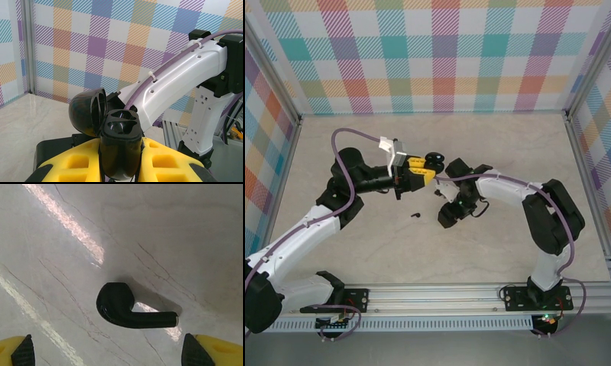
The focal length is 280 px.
- Kindly provide the distance between the spot at pixel (x=27, y=327) and the spot at pixel (x=59, y=250). (in cm)
- 5.0 cm.
- If I drew a straight line from the spot at pixel (x=173, y=251) to the spot at pixel (x=206, y=300), how long would it be in cm?
- 2.3 cm.
- distance camera the spot at pixel (x=88, y=341)
(in cm)
- 13.5 cm.
- Is the spot at pixel (x=169, y=355) in front of the spot at pixel (x=27, y=327), as seen from the camera? Yes or no?
- Yes.
- Compute the depth of the spot at pixel (x=173, y=251) in camera coordinates. (in cm)
- 10.6 cm.
